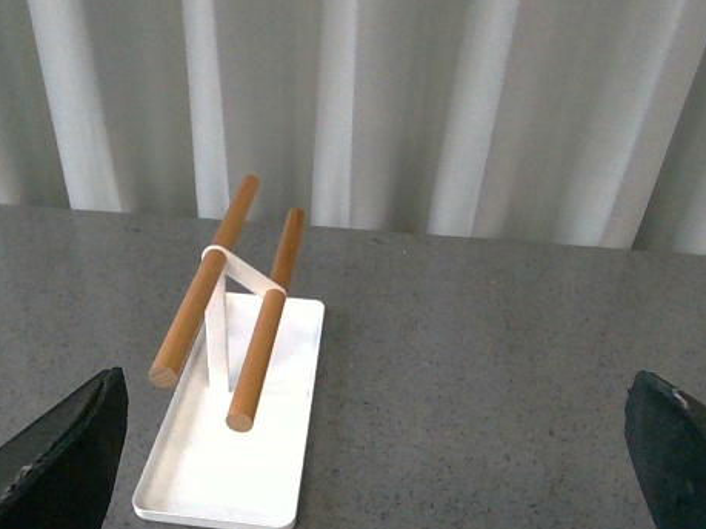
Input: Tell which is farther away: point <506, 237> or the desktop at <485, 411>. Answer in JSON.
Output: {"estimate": "point <506, 237>"}
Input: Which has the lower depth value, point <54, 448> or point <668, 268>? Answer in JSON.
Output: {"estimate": "point <54, 448>"}
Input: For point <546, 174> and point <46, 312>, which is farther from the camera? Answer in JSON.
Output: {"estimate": "point <546, 174>"}
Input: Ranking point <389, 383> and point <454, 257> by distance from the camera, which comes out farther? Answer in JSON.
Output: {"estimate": "point <454, 257>"}
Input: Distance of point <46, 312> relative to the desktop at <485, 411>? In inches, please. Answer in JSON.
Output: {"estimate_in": 15.7}
